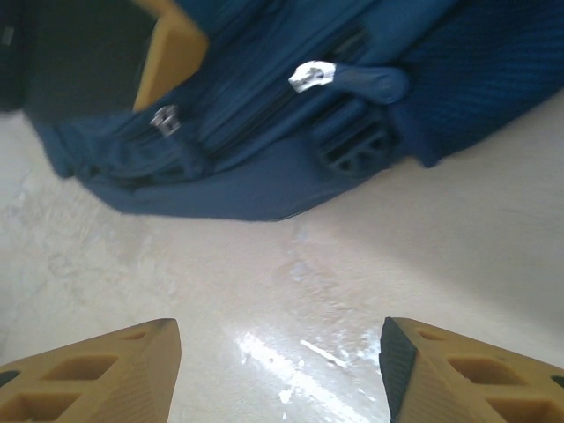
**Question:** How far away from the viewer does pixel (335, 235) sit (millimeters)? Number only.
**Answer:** 184

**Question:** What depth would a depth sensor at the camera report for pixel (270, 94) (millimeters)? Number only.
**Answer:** 154

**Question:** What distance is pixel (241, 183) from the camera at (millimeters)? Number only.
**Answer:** 171

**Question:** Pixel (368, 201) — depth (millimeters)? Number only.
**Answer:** 178

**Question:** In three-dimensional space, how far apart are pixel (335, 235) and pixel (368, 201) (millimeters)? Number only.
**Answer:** 25

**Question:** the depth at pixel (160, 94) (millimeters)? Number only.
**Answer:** 136

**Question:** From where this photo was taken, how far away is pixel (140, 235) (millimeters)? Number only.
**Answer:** 262

